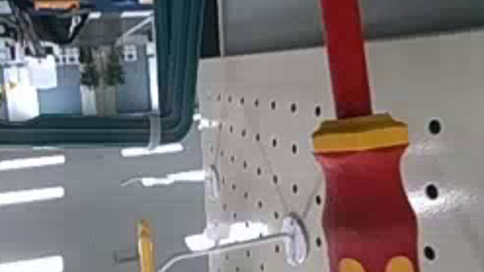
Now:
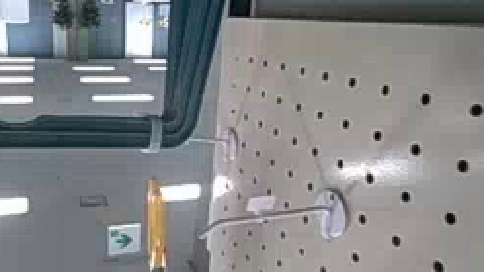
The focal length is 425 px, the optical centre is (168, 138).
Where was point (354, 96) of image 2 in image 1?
[296, 121]
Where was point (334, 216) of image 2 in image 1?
[296, 242]
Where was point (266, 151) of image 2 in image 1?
[240, 184]
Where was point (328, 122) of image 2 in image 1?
[281, 148]
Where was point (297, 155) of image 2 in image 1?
[263, 185]
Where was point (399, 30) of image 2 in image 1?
[319, 53]
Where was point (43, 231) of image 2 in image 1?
out of view
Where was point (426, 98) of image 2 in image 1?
hidden
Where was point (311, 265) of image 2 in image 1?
out of view
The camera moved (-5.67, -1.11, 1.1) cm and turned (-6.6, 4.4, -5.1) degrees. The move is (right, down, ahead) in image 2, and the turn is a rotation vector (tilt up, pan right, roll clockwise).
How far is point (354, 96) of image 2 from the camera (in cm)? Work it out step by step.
Same point in image 1: (296, 121)
Lens distortion: small
Corrected for the turn = (296, 121) rotated by (6.6, -4.4, 5.1) degrees = (265, 82)
Disparity in x = 265 - 354 = -89 px
Pixels from centre = 265 - 168 = 97 px
Depth = (focal length * move right - pixels from centre * move ahead) / disparity = (425 * (-5.67) - 97 * 1.1) / (-89) = (-2409.75 - 106.7) / (-89) = -2516.45 / (-89) = 28.3 cm
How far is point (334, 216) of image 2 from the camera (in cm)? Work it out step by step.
Same point in image 1: (296, 242)
Lens distortion: small
Corrected for the turn = (296, 242) rotated by (6.6, -4.4, 5.1) degrees = (252, 199)
Disparity in x = 252 - 334 = -82 px
Pixels from centre = 252 - 168 = 84 px
Depth = (focal length * move right - pixels from centre * move ahead) / disparity = (425 * (-5.67) - 84 * 1.1) / (-82) = (-2409.75 - 92.4) / (-82) = -2502.15 / (-82) = 30.5 cm
